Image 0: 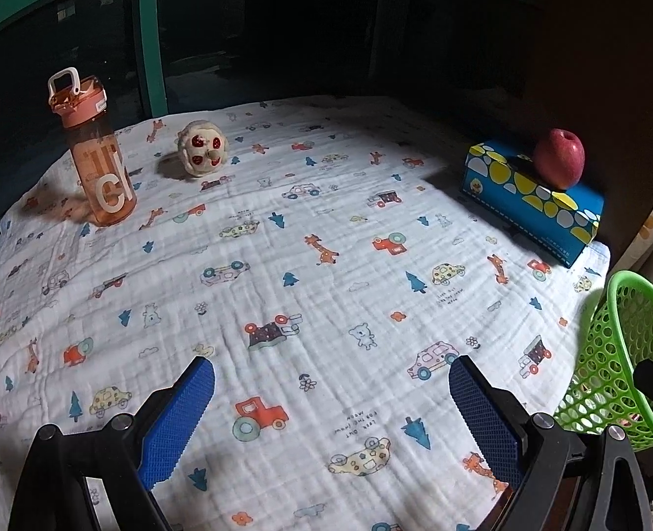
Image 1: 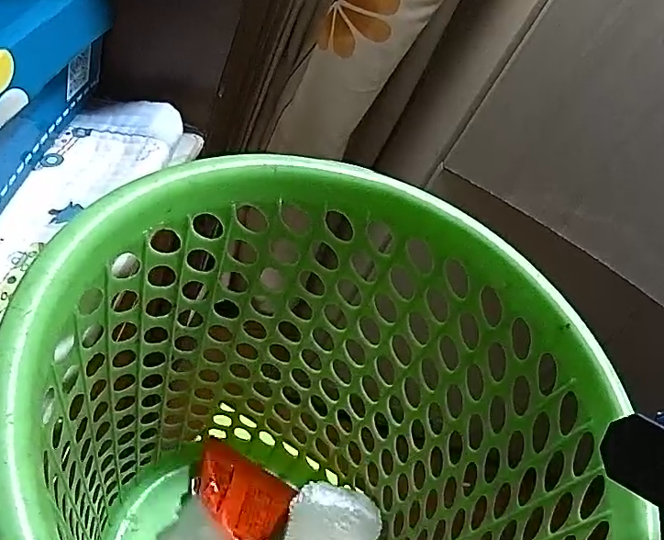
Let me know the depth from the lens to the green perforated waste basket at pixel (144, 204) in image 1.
about 0.211 m

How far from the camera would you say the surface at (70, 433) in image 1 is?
about 0.201 m

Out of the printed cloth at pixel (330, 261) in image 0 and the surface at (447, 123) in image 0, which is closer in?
the printed cloth at pixel (330, 261) in image 0

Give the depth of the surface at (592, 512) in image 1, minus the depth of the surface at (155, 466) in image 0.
0.172 m

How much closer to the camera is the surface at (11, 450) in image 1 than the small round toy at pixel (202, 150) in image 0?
0.278 m

